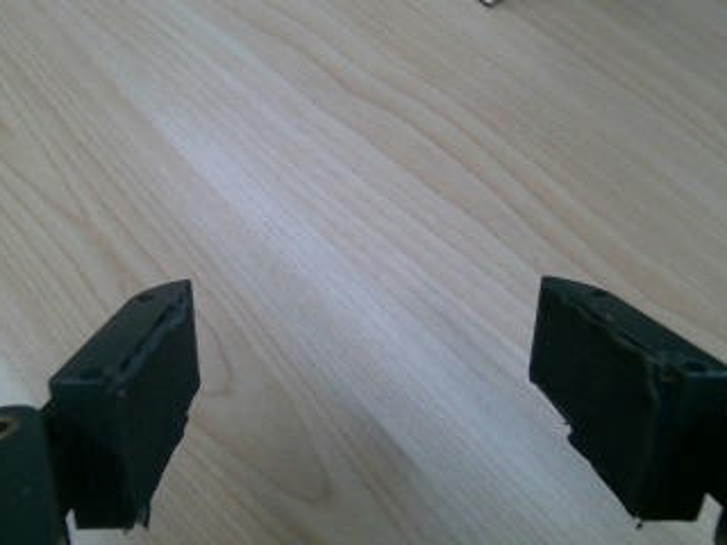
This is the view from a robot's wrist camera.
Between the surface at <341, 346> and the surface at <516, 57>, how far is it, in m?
The Euclidean distance from the surface at <516, 57> to the surface at <341, 346> measures 0.160 meters.
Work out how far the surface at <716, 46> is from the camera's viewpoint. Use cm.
The camera sees the surface at <716, 46> at a depth of 26.2 centimeters.
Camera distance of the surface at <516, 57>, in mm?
Measured from the camera, the surface at <516, 57> is 224 millimeters away.
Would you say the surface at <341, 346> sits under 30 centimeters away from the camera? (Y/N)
Y
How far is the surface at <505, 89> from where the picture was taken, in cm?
Looking through the camera, the surface at <505, 89> is about 21.3 centimeters away.
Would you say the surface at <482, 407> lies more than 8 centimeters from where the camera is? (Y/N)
Y
